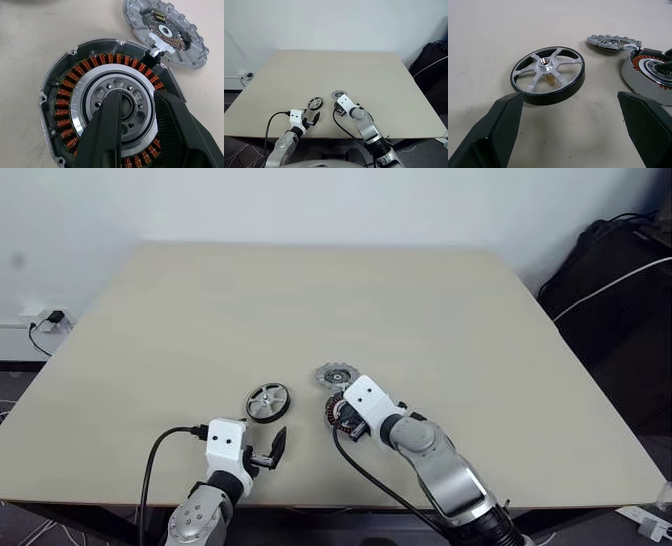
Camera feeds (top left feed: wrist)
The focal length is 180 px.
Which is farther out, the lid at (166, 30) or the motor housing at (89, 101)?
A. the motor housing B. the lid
B. the lid
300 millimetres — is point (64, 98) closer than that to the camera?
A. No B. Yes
B. Yes
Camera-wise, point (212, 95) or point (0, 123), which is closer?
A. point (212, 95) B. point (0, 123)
B. point (0, 123)
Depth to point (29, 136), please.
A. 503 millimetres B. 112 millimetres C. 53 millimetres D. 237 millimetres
B. 112 millimetres
